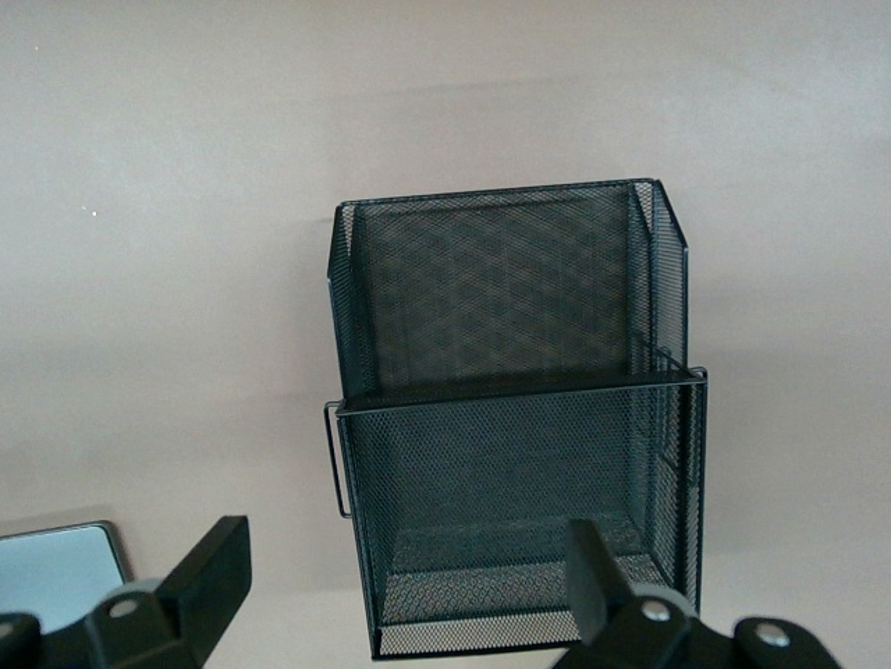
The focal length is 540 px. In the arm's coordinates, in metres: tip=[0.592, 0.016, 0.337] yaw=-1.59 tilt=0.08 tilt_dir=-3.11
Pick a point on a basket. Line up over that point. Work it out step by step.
Basket: pixel (524, 396)
Spot straight below the gripper: (431, 331)
Gap right in the picture ≈ 0.061 m
Gap up in the picture ≈ -0.015 m
Picture right, in the arm's axes = (cos(yaw), sin(yaw)) = (cos(-1.59), sin(-1.59)) = (-0.019, -1.000)
Picture up, in the arm's axes = (-sin(yaw), cos(yaw)) = (1.000, -0.019)
Move = gap right × picture right + gap up × picture up = 0.061 × (-0.019, -1.000) + (-0.015) × (1.000, -0.019) = (-0.016, -0.061) m
Target = tip + move = (0.592, 0.016) + (-0.016, -0.061) = (0.576, -0.045) m
Length of the move = √((-0.016)² + (-0.061)²) = 0.063 m
Lined up before the move (within 0.02 m)? 0.063 ≥ 0.02, so no
